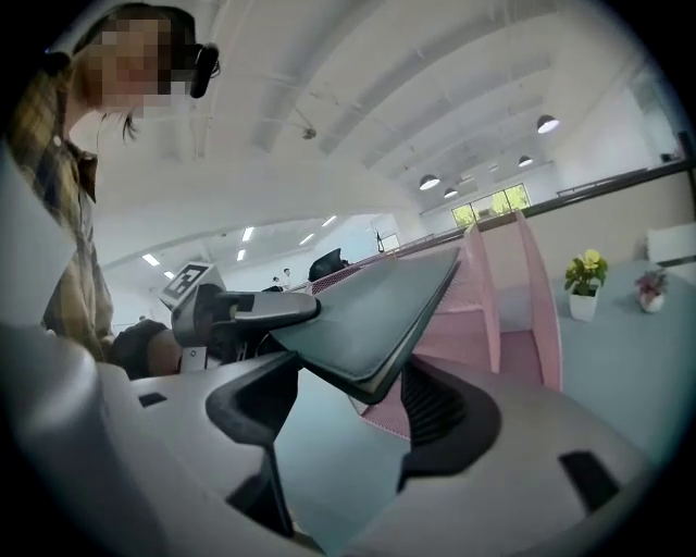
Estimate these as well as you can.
1. which of the point at <387, 372> and the point at <325, 393> does the camera see from farther away
(a) the point at <325, 393>
(b) the point at <387, 372>
(a) the point at <325, 393>
2. which of the point at <286, 136> and the point at <382, 222> does the camera see from farther away
(a) the point at <286, 136>
(b) the point at <382, 222>
(b) the point at <382, 222>
3. which of the point at <245, 177> and the point at <278, 159> does the camera see from farther away
(a) the point at <245, 177>
(b) the point at <278, 159>
(b) the point at <278, 159>
4. please estimate depth for the point at <252, 172>
(a) 3.7 feet
(b) 15.3 feet
(c) 7.5 feet
(d) 1.8 feet
(c) 7.5 feet
